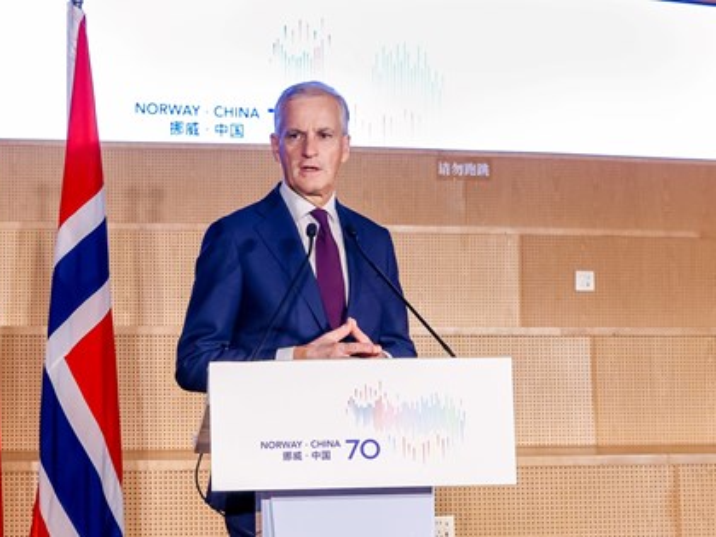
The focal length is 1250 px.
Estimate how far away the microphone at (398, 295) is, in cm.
235.7
